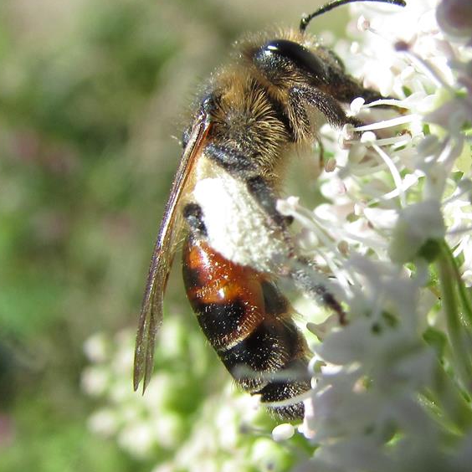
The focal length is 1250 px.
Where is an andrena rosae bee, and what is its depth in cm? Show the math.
Pixel: (247, 208)
Opposite edges: (230, 372), (307, 14)
Span in the image = √((307 − 230)² + (372 − 14)²) = 366 px
Real span ≈ 1.0 cm
Distance from the camera = focal length × real span ÷ span in the image = 1250 × 1.0 ÷ 366 = 3.4 cm
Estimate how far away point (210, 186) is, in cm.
3.5
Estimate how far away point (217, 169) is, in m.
0.036
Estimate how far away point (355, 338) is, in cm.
2.8
